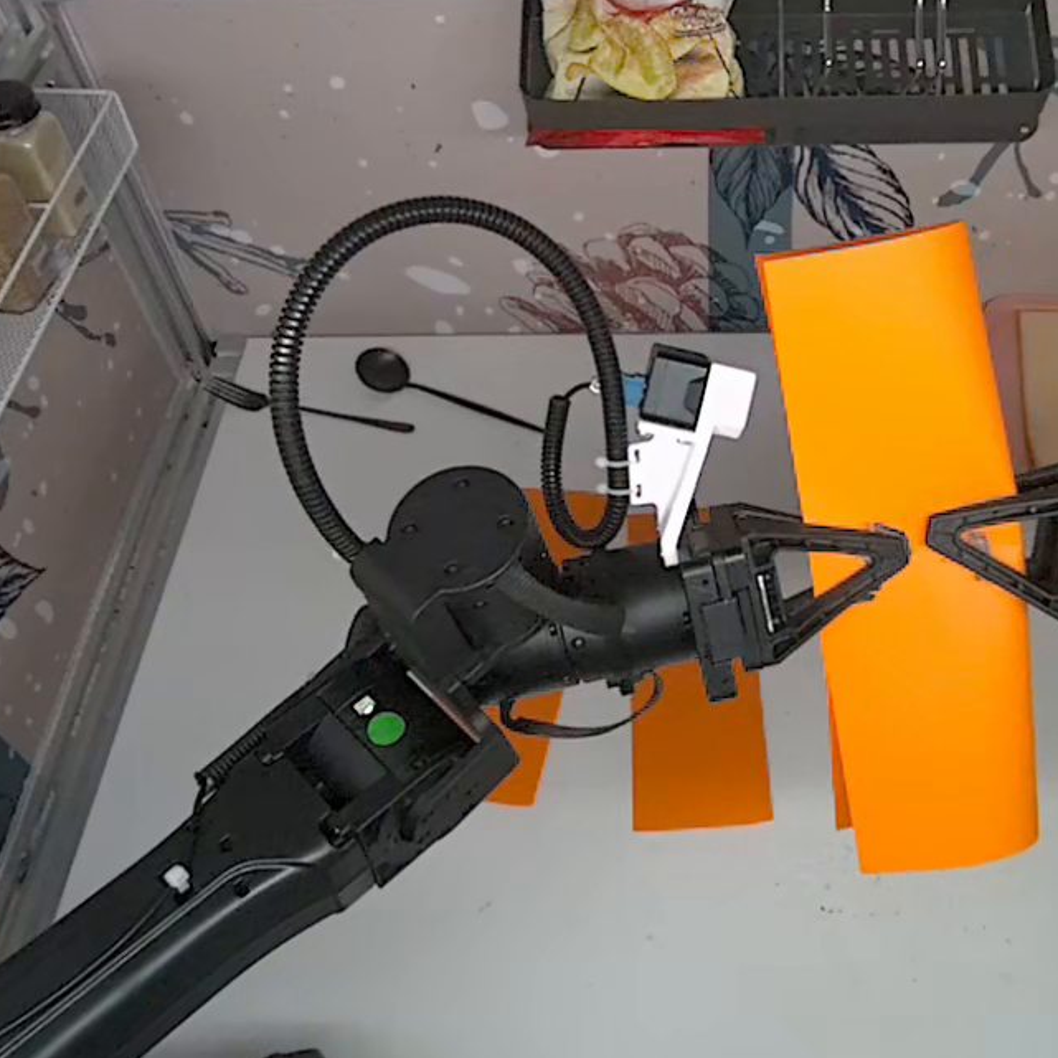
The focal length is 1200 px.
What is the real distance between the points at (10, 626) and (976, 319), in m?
0.84
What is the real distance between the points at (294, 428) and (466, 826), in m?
0.20
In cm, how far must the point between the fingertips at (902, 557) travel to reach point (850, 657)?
5.4
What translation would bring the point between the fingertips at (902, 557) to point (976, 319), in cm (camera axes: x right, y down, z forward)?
2.8, -10.6, -2.8
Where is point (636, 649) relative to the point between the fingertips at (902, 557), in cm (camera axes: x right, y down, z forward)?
-12.0, 3.8, -2.6
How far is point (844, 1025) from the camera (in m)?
0.84
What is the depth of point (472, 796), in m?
0.51
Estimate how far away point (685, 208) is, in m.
1.18
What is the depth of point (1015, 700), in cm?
56.4
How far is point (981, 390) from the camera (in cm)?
53.2
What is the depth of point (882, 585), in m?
0.55
